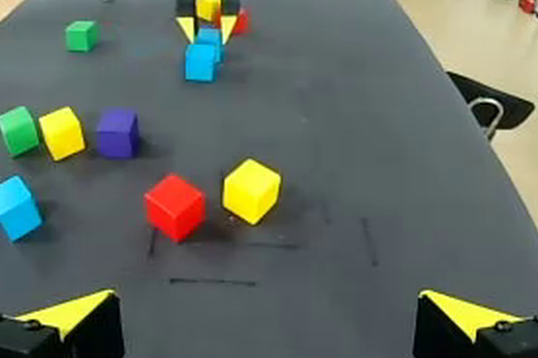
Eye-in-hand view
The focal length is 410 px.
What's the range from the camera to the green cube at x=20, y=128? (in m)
0.304m.
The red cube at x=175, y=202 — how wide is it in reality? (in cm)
It measures about 4.3cm.
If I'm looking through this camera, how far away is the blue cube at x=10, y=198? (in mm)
244mm.
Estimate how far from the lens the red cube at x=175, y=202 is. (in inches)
The red cube at x=175, y=202 sits about 10.7in away.
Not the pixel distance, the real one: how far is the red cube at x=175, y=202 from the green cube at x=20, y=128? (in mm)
I get 168mm.
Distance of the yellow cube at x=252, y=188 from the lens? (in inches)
11.5in.
